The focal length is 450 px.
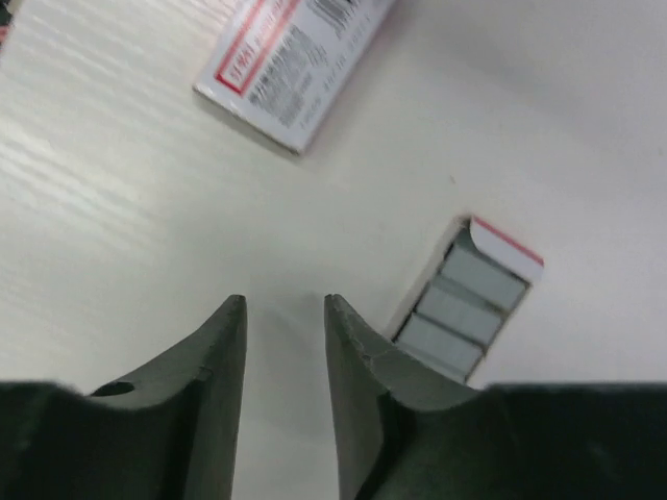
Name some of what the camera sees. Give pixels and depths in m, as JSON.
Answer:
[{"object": "staples", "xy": [465, 307], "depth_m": 0.184}]

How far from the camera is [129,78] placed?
0.135m

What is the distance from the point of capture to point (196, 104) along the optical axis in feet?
0.467

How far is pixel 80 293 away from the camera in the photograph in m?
0.147

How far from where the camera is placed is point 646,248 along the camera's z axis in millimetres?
203

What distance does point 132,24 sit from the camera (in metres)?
0.132

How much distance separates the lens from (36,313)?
14.4cm

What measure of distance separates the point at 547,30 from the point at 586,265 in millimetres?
94

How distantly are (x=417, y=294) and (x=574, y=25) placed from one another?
0.368 ft

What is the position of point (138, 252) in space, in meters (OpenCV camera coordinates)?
(-0.067, 0.001, 0.148)

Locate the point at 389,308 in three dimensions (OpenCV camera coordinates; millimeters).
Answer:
(21, 23, 178)

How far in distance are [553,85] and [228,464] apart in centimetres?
16.8

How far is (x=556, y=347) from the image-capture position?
204 mm

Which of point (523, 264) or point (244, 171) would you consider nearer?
point (244, 171)

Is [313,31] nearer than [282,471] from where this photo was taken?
Yes

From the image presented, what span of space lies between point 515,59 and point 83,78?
14.7 centimetres

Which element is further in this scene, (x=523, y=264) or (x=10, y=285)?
(x=523, y=264)

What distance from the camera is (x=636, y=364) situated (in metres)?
0.219
